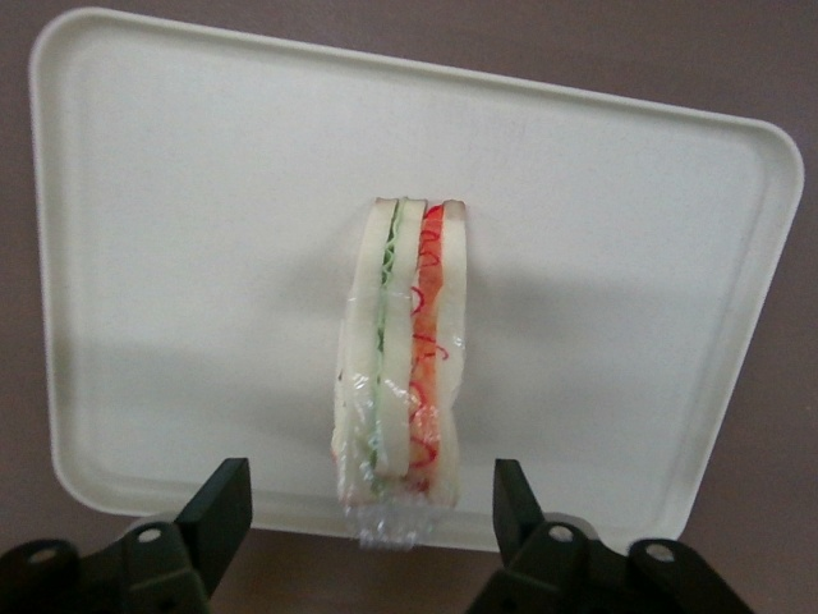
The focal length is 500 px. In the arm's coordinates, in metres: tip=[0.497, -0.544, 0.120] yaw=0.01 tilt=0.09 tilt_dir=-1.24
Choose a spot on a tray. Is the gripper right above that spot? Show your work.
Tray: pixel (193, 256)
Where the gripper would land: (377, 441)
Error right in the image ≈ -0.094 m
Error up in the image ≈ 0.057 m
Image right, in the arm's axes = (cos(yaw), sin(yaw)) = (cos(0.01), sin(0.01)) = (1.000, 0.010)
Image up, in the arm's axes = (-sin(yaw), cos(yaw)) = (-0.010, 1.000)
Move = error right × image right + error up × image up = -0.094 × (1.000, 0.010) + 0.057 × (-0.010, 1.000) = (-0.095, 0.056) m
Goal = tip + move = (0.497, -0.544) + (-0.095, 0.056) = (0.402, -0.488) m
Length of the move = √((-0.095)² + 0.056²) = 0.110 m
Lined up (within 0.02 m)? 0.110 ≥ 0.02, so no
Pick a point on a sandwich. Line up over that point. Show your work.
Sandwich: pixel (399, 360)
Where the gripper would land: (377, 441)
Error right in the image ≈ 0.009 m
Error up in the image ≈ 0.026 m
Image right, in the arm's axes = (cos(yaw), sin(yaw)) = (cos(0.01), sin(0.01)) = (1.000, 0.010)
Image up, in the arm's axes = (-sin(yaw), cos(yaw)) = (-0.010, 1.000)
Move = error right × image right + error up × image up = 0.009 × (1.000, 0.010) + 0.026 × (-0.010, 1.000) = (0.009, 0.026) m
Goal = tip + move = (0.497, -0.544) + (0.009, 0.026) = (0.506, -0.518) m
Length of the move = √(0.009² + 0.026²) = 0.028 m
Lined up before moving (within 0.02 m)? 0.028 ≥ 0.02, so no
